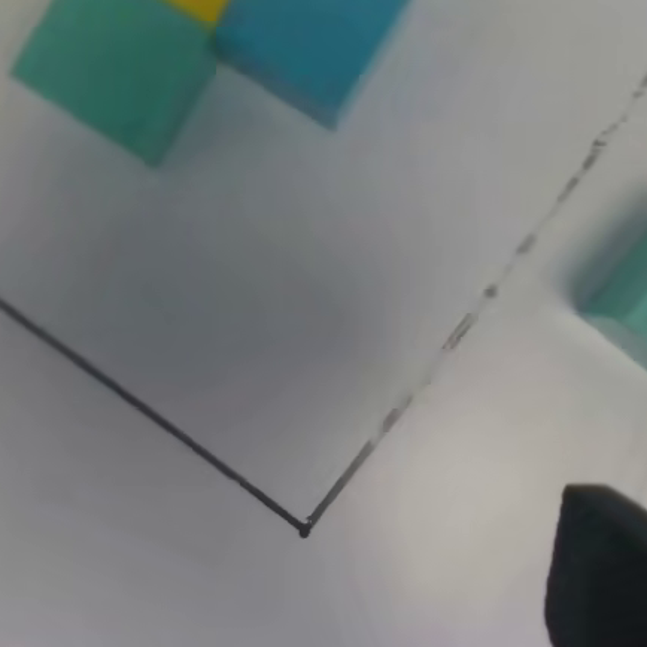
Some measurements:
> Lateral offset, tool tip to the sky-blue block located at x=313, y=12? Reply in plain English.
It's 0.02 m to the right.
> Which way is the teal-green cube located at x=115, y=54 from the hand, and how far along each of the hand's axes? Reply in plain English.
You'd move 0.03 m to the left, 0.04 m up and 0.14 m forward.
